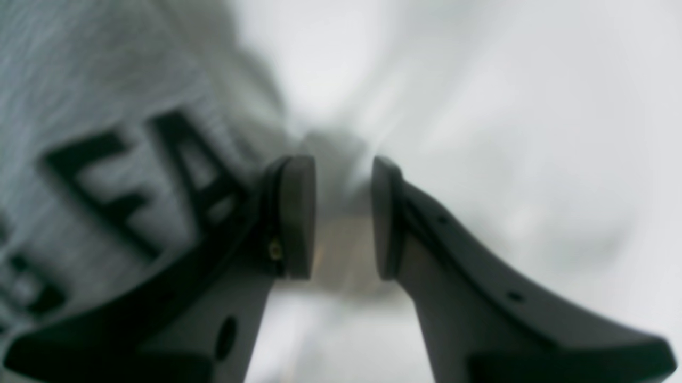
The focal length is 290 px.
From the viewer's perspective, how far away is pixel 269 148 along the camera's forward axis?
0.388 ft

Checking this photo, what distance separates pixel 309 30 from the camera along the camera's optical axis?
0.371 ft

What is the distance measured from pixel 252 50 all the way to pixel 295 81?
2.1 cm

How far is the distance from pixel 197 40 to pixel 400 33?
8.0 cm

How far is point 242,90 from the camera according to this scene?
116 mm

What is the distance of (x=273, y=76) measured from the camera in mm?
116

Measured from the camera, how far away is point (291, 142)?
4.64 inches

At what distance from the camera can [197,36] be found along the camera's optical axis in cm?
11.4

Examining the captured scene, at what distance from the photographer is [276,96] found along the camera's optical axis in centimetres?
11.6

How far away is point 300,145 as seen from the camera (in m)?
0.118

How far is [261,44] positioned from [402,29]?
0.180ft

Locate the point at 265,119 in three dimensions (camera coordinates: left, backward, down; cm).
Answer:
(3.1, -11.7, -2.9)

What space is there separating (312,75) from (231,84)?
33mm

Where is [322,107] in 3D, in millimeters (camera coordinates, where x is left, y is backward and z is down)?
(8, -116, -34)

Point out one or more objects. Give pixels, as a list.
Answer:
- T-shirt (80, 106)
